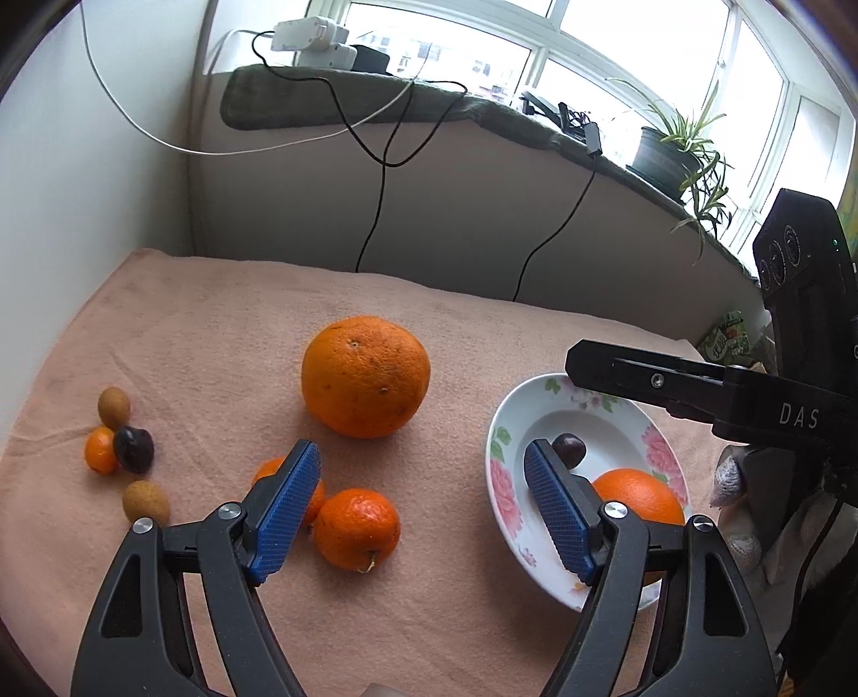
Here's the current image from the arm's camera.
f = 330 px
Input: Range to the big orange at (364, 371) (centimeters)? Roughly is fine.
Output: 16
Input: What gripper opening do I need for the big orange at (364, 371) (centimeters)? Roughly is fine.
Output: 7
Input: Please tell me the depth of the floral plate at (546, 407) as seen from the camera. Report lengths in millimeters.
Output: 220
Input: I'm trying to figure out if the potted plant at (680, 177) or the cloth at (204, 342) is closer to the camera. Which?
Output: cloth
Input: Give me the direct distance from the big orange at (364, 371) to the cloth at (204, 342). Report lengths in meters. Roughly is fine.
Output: 0.14
